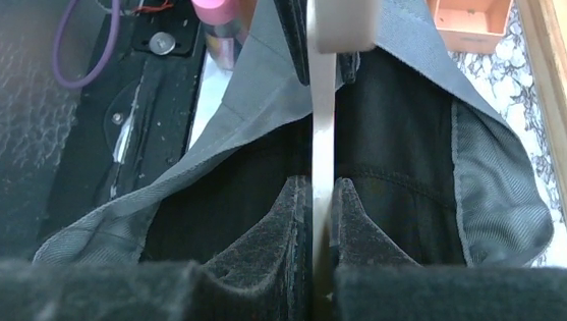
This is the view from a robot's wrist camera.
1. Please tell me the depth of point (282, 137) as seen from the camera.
About 0.196 meters.
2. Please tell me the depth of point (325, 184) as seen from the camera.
About 0.129 meters.
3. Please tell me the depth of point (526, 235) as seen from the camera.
About 0.177 meters.
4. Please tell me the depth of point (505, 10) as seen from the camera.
About 0.466 meters.
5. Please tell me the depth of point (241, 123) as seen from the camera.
About 0.196 meters.
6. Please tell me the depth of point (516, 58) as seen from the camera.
About 0.503 meters.
